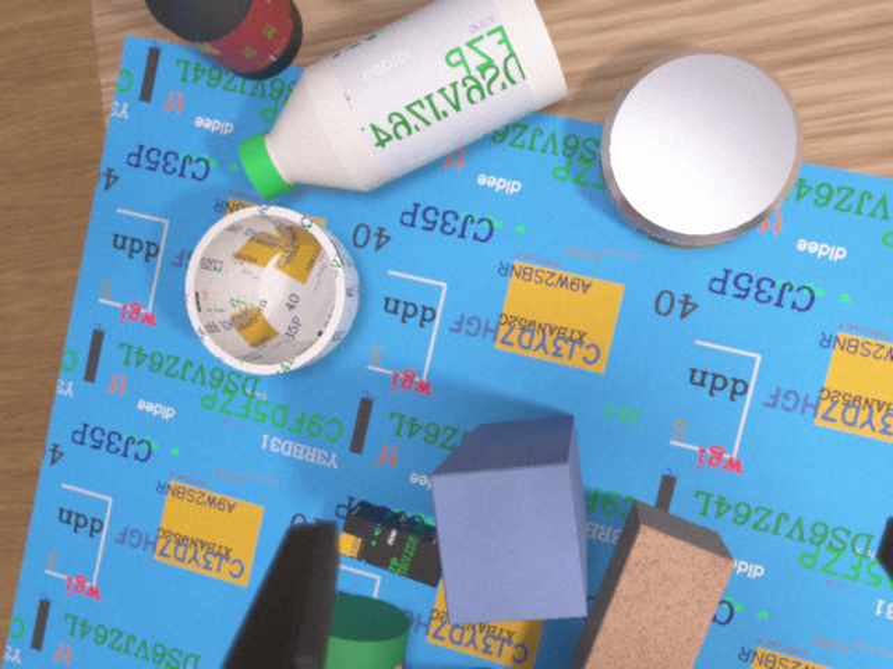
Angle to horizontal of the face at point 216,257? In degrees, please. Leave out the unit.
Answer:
87
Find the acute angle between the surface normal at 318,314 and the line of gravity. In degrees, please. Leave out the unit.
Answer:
0
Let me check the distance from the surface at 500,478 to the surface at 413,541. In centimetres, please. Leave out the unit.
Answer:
12.9
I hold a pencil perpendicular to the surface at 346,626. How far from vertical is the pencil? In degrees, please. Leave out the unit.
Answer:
90
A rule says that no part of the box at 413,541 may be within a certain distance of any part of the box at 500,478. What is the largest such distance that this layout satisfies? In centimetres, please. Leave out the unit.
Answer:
1.8
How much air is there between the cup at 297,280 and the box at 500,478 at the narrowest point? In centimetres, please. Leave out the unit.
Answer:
7.3
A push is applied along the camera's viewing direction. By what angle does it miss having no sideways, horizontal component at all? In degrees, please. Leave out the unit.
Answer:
10
